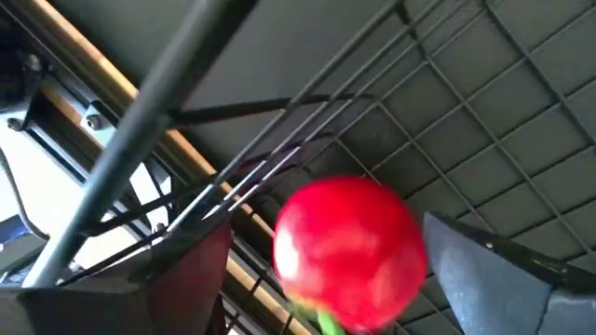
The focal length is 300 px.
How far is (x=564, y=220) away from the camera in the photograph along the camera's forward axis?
0.15m

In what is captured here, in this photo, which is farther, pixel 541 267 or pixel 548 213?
pixel 548 213

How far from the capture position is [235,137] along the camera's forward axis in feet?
0.61

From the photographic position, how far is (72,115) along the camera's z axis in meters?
0.20

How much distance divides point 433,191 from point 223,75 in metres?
0.13

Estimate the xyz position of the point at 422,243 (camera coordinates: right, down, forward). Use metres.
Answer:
(0.055, 0.033, 0.137)

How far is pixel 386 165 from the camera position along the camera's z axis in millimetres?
166

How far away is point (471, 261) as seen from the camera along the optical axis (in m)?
0.08

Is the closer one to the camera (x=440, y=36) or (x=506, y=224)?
(x=440, y=36)

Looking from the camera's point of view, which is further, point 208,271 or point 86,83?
point 86,83

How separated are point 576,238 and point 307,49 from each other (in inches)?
6.67

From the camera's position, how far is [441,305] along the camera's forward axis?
0.646ft

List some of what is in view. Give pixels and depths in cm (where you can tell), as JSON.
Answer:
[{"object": "mesh", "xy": [484, 102]}, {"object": "round red tomato", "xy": [349, 251], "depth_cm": 12.3}]

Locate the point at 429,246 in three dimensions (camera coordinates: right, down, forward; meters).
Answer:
(0.043, 0.026, 0.101)

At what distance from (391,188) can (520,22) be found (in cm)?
9.4

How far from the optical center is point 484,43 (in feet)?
0.43

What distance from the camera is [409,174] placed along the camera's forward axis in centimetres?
16.5

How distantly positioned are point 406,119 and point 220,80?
0.344 ft
